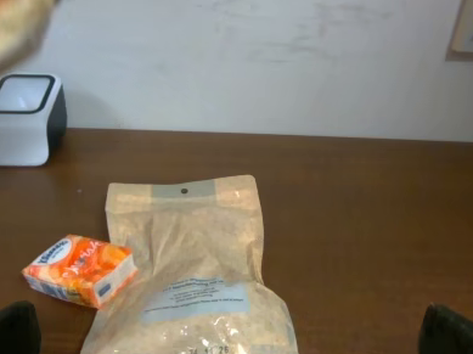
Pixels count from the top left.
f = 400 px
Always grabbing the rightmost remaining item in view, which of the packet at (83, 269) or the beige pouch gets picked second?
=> the packet
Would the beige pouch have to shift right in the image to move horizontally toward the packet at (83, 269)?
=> no
